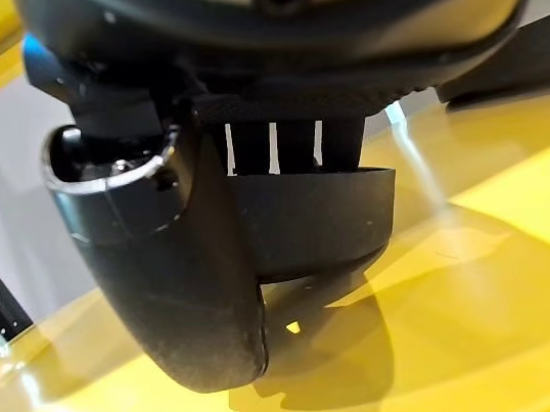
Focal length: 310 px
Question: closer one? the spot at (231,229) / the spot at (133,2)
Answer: the spot at (133,2)

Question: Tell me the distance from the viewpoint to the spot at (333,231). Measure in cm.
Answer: 9.0 centimetres

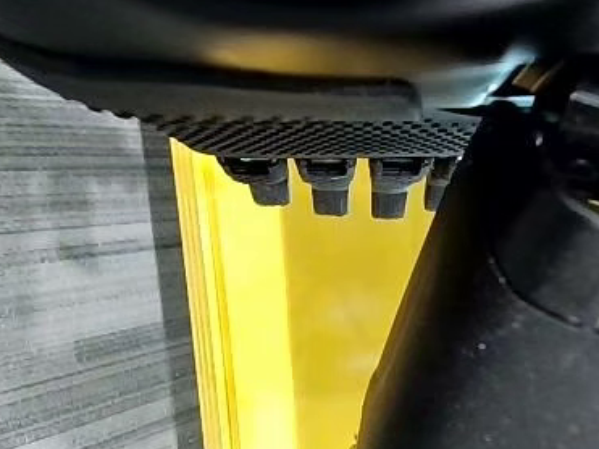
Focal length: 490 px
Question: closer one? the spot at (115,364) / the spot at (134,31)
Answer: the spot at (134,31)

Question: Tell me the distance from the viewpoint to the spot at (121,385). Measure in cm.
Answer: 63.8 centimetres

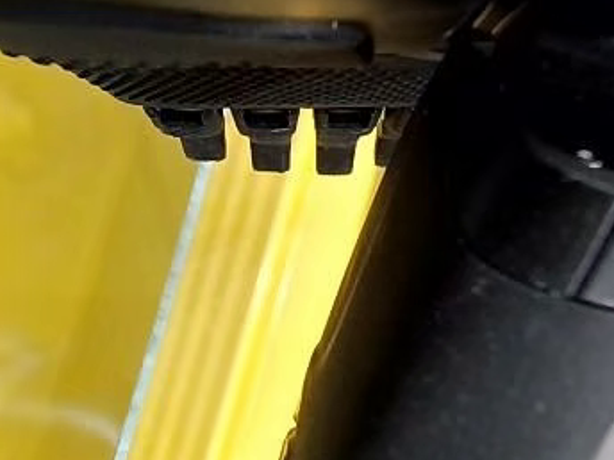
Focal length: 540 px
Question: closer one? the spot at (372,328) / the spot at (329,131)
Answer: the spot at (372,328)

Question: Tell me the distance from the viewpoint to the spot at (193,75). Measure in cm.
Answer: 9.2 centimetres

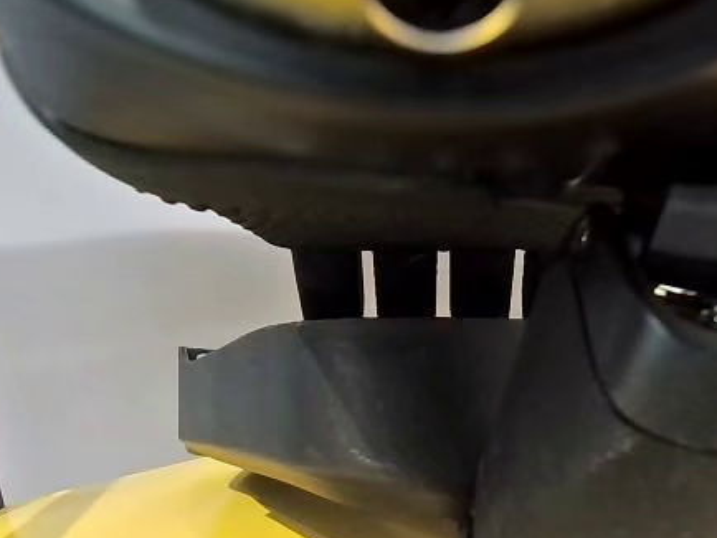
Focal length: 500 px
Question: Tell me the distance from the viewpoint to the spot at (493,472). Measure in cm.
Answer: 7.1 centimetres

